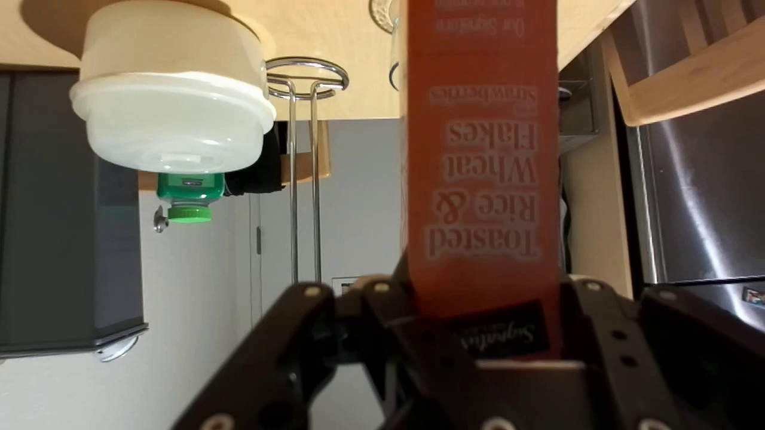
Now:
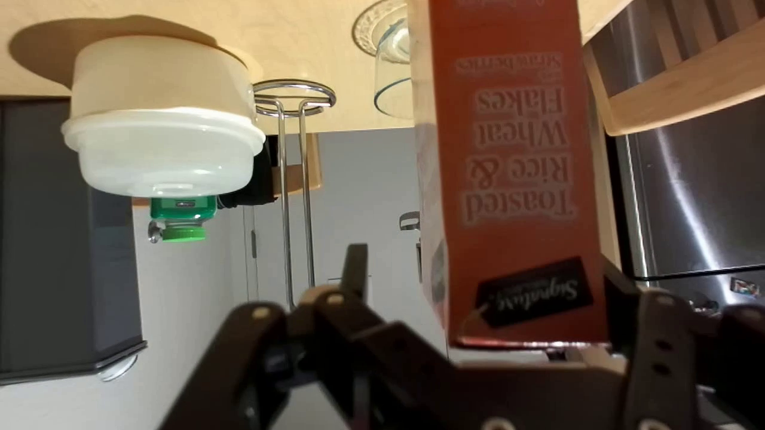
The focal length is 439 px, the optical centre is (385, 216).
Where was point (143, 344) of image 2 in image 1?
[144, 326]
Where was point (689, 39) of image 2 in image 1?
[715, 21]
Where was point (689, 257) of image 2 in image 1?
[699, 266]
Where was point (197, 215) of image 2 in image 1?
[204, 195]
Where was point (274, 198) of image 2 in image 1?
[281, 186]
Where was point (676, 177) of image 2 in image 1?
[688, 183]
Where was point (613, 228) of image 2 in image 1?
[622, 233]
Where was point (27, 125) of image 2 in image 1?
[36, 96]
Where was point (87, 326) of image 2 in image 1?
[88, 301]
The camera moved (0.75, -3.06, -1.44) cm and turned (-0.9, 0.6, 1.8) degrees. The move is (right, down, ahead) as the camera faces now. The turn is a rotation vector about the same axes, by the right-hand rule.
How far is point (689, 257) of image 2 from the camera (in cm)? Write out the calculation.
Match in image 1: (699, 266)
Lens distortion: small
With the camera's turn undone = (699, 266) rotated by (0.9, -0.6, -1.8) degrees = (693, 249)
Disparity in y = 249 - 257 = -8 px, too small to triangulate
Depth by eye ~ 151.8 cm
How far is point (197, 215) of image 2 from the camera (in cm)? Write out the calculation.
Match in image 1: (204, 195)
Lens distortion: small
With the camera's turn undone = (204, 195) rotated by (0.9, -0.6, -1.8) degrees = (198, 194)
Disparity in y = 194 - 215 = -21 px
Pixels from centre = 194 - 216 = -22 px
Depth = (focal length * move down - pixels from centre * move ahead) / disparity = (439 * (-3.06) - (-22) * (-1.44)) / (-21) = (-1343.34 - 31.68) / (-21) = -1375.02 / (-21) = 65.5 cm
